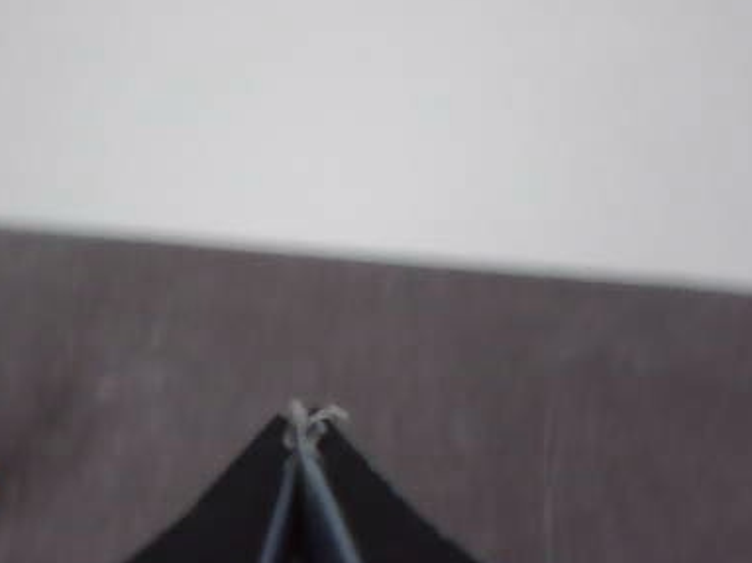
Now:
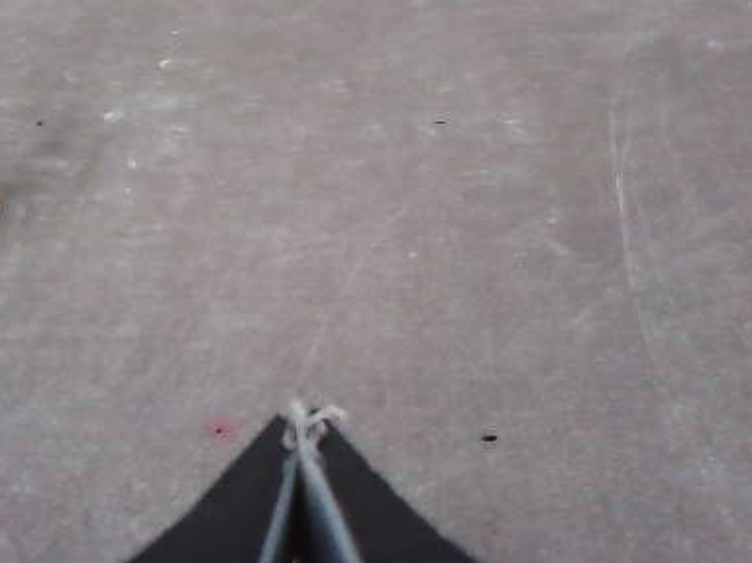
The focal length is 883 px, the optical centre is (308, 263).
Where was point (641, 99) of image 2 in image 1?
[571, 414]
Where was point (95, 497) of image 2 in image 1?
out of view
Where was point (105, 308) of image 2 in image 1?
out of view
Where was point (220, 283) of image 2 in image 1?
out of view
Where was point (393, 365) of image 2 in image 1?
out of view
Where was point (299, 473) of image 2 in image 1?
on the gripper
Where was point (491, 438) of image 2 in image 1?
out of view
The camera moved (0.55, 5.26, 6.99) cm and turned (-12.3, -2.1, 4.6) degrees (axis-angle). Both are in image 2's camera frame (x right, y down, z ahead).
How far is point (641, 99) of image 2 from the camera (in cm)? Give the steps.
In image 1: (571, 414)
Lens distortion: small
Without the rotation = (571, 414) rotated by (12.3, 2.1, -4.6) degrees = (607, 201)
Disparity in y = 201 − 99 = 102 px
Pixels from centre = 201 − 263 = -62 px
Depth = (focal length × move down − pixels from centre × move ahead) ÷ disparity = (883 × 5.26 − (-62) × 6.99) ÷ 102 = (4644.58 − (-433.38)) ÷ 102 = 5077.96 ÷ 102 = 49.8 cm
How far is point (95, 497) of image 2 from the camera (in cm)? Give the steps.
In image 1: out of view, so can't triangulate
Depth ≈ 27.3 cm
